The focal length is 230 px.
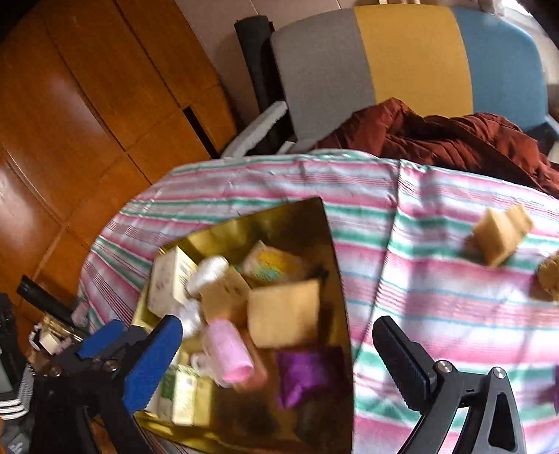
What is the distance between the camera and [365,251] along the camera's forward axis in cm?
25.6

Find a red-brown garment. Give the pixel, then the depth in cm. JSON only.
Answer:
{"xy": [444, 141], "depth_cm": 34.8}

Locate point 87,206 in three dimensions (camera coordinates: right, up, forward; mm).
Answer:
(-730, 100, 645)

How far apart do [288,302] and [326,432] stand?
133mm

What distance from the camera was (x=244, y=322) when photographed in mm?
235

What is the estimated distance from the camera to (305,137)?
95.7 centimetres

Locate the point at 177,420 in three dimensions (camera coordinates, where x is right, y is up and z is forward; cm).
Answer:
(-10.7, -19.8, 15.6)

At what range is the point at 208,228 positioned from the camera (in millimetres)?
326

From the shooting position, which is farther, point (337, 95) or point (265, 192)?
point (337, 95)

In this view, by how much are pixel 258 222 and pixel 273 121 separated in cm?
64.8

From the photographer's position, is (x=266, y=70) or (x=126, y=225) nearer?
(x=126, y=225)

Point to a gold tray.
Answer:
(337, 294)

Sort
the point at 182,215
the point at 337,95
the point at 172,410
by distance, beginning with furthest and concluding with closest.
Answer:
the point at 337,95 > the point at 182,215 > the point at 172,410

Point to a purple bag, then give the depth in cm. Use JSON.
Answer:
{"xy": [304, 376], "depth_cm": 15.5}

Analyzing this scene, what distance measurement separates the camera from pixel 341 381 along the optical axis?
0.152 meters

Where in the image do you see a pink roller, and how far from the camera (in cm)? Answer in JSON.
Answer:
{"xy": [228, 353], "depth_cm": 19.1}

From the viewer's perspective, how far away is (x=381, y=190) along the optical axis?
1.028 feet

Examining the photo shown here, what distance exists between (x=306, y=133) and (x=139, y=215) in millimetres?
738

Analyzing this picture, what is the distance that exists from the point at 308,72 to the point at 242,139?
402 mm

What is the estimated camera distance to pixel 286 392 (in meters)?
0.152

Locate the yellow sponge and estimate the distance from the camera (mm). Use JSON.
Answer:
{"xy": [284, 313], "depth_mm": 194}

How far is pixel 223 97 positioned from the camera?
1.194 m
